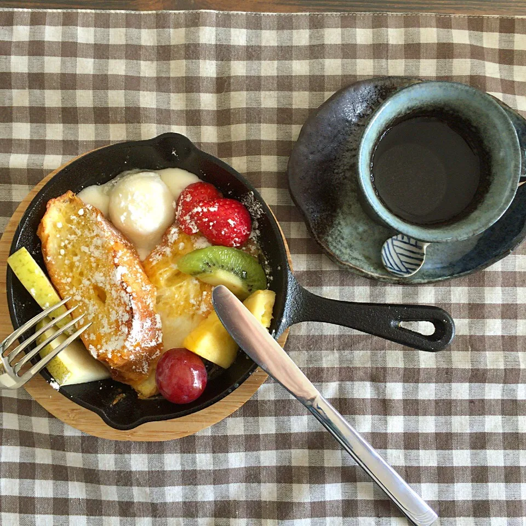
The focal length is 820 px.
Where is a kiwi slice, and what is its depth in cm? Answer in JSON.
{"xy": [225, 269], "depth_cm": 46.7}
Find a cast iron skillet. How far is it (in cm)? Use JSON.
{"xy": [269, 245], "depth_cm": 48.1}
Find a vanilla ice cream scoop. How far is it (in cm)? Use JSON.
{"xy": [141, 210], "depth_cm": 47.6}
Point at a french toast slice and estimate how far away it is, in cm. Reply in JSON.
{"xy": [103, 286], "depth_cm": 46.8}
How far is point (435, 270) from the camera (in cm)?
48.5
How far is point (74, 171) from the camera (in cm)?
48.0
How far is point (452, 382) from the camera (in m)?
0.52
